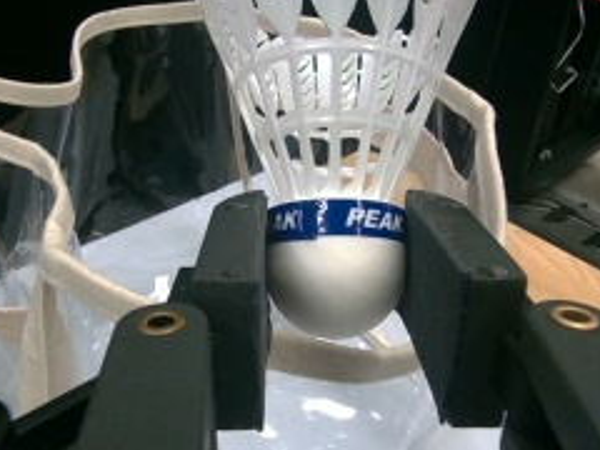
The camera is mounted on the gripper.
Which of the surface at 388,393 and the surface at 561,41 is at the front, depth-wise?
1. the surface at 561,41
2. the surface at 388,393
2
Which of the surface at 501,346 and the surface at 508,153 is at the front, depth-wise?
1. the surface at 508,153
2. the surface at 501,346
2
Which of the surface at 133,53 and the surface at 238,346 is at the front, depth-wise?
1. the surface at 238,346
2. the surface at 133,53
1
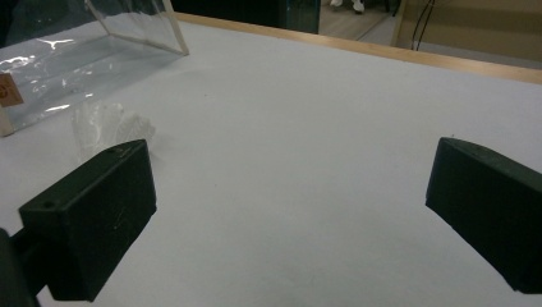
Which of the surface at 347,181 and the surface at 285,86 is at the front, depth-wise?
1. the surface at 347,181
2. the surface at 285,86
1
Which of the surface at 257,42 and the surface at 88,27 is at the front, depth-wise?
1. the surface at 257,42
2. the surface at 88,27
1
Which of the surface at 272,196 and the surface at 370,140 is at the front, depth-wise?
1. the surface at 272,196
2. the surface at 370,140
1
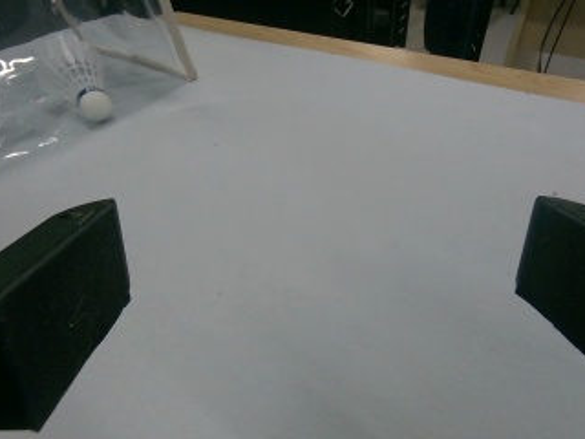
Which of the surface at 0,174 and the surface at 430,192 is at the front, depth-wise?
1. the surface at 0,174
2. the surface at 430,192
2
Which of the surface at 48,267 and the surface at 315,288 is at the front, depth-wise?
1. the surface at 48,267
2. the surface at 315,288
1
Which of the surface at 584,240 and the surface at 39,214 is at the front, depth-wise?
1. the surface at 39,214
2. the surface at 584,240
2
